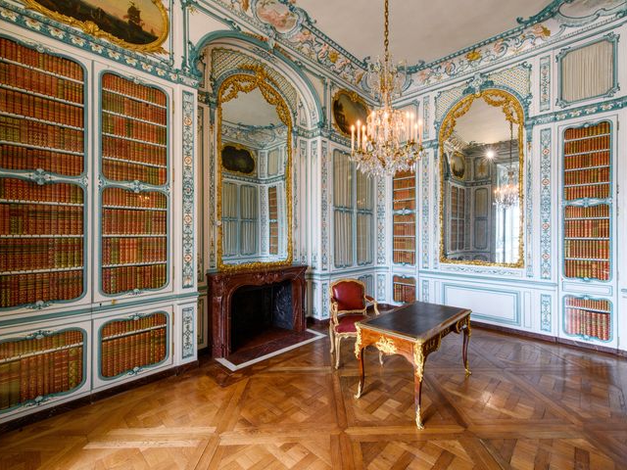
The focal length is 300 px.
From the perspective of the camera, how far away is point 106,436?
93.1 inches

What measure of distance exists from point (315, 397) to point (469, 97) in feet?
16.9

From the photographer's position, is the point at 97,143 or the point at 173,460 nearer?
the point at 173,460

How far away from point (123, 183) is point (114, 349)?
161cm

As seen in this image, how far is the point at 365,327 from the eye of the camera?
8.90ft

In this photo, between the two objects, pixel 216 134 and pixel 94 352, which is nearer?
pixel 94 352

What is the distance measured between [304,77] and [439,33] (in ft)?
6.96

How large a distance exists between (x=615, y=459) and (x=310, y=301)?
12.6 feet

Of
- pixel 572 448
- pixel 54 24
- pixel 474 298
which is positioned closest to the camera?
pixel 572 448

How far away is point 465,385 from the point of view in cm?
299

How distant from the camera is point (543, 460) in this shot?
1967 mm

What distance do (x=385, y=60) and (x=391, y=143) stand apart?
3.03 ft

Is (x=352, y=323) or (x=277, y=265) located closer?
(x=352, y=323)

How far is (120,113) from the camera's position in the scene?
3.03m

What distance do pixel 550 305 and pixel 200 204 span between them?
198 inches

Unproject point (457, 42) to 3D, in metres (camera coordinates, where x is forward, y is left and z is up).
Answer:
(4.68, -2.26, 3.02)

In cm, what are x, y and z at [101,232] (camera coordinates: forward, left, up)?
(292, 199, 2)

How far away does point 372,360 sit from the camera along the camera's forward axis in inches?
143

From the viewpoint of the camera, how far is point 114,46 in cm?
297

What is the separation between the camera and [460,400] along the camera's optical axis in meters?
2.70

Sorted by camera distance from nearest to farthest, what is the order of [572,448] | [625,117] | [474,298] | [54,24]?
[572,448] < [54,24] < [625,117] < [474,298]

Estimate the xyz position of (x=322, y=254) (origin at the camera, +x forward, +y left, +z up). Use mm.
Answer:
(5044, -165, -322)

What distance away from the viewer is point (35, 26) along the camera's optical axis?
259 cm
